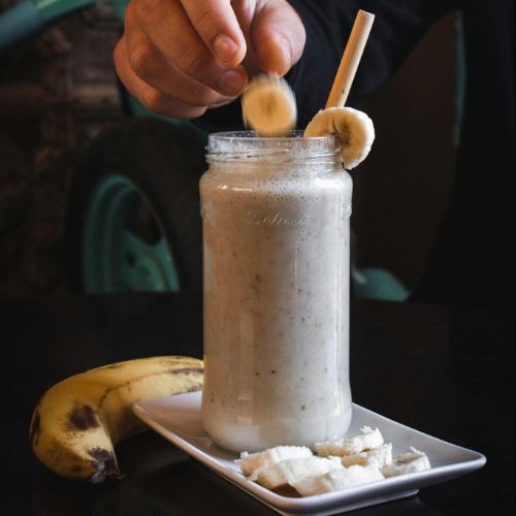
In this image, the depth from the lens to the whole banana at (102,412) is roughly 0.766m.
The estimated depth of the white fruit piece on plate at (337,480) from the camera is 0.665m.
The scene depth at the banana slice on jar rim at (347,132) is 0.730m.
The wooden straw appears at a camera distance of 0.738m.
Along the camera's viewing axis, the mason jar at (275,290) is 0.727m out.
